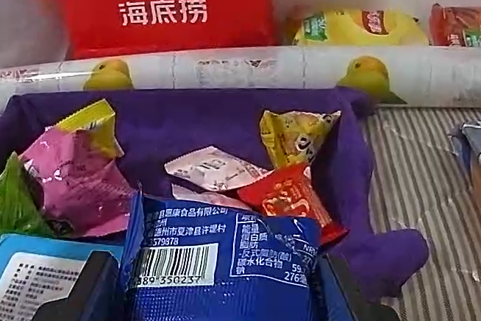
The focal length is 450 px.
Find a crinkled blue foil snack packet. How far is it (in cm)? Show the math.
Pixel: (218, 288)
Edges: (118, 283), (322, 311)
Span in pixels = √((322 − 118)² + (311 − 283)²) = 206 px
True span ≈ 5.0 cm
Distance = focal length × true span ÷ span in pixels = 450 × 5.0 ÷ 206 = 10.9 cm
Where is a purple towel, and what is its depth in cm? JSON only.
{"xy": [161, 126], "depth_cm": 42.8}
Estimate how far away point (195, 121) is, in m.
0.42
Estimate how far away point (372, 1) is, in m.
0.53
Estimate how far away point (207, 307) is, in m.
0.10
